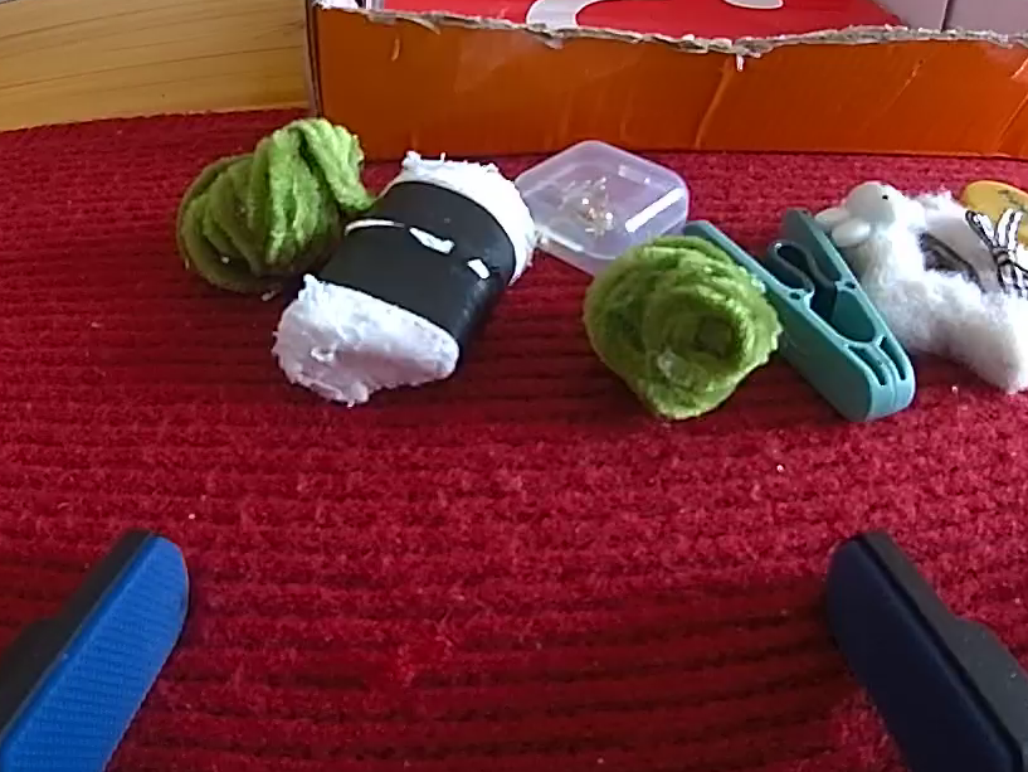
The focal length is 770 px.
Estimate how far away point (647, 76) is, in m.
0.18
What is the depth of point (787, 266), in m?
0.15
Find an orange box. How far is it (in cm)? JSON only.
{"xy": [990, 67], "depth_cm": 18.4}
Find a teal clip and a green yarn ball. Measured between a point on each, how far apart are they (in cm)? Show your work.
Teal clip: pixel (843, 350), depth ≈ 13.4 cm
Green yarn ball: pixel (682, 323), depth ≈ 12.5 cm
Difference in the image plane ≈ 3.4 cm
Depth difference = 13.4 - 12.5 = 0.9 cm
Distance = sqrt(difference in the image plane^2 + depth difference^2) = sqrt(3.4^2 + 0.9^2) = 3.5 cm
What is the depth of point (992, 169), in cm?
22.2
